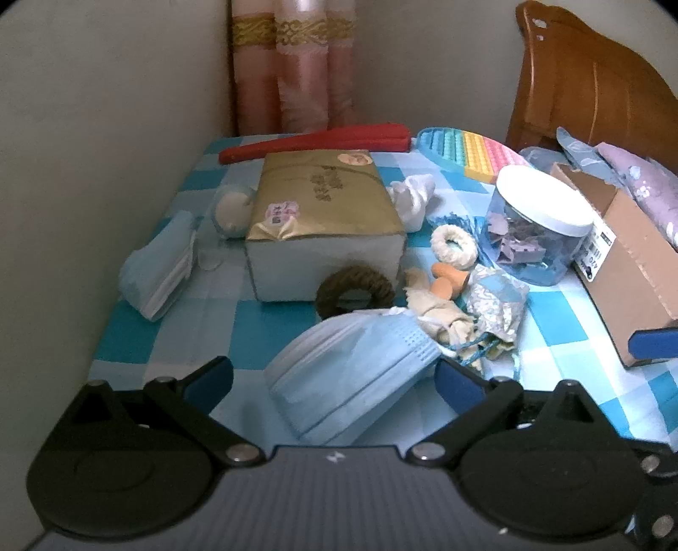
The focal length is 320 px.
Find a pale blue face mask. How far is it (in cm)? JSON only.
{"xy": [340, 375], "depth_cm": 14.5}
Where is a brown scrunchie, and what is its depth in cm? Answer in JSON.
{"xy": [363, 278], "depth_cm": 19.3}
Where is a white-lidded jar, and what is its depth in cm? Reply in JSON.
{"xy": [537, 221], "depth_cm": 20.6}
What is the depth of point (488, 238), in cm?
26.1
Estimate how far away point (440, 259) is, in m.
0.251
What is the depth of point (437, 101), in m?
1.001
